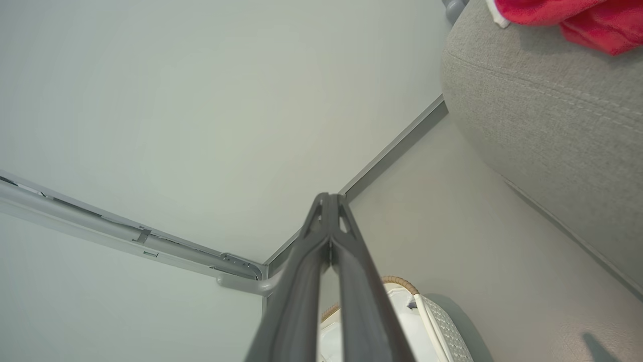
Less than 1000 mm between the lens and point 385,179? -> Yes.
Who's farther from the camera here, point 480,199 or point 484,78? -> Point 480,199.
the depth at point 296,23? No need to be exact. -> ~507 mm.
Of the two, point 568,220 and point 105,218, which is closest to the camera? -> Point 568,220.
Report the point-to-point distance between point 484,78 and point 105,218. No need to be exact. -> ~913 mm.
